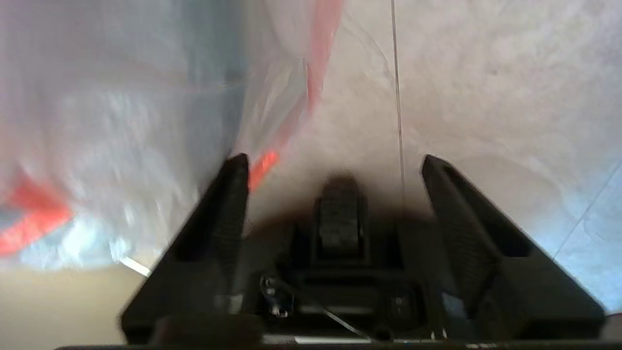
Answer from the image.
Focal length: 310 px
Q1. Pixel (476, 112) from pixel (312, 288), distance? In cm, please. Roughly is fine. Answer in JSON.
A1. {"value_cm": 29}

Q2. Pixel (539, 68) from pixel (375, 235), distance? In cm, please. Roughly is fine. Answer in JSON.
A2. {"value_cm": 33}

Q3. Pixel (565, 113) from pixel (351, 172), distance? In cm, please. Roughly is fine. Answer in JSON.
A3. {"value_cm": 27}

